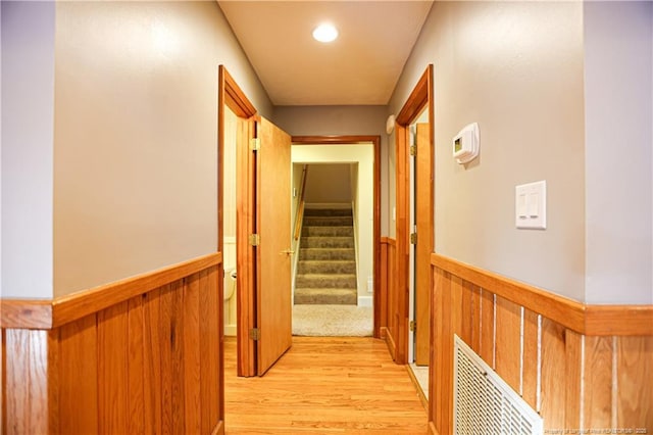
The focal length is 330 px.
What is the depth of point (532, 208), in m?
0.873
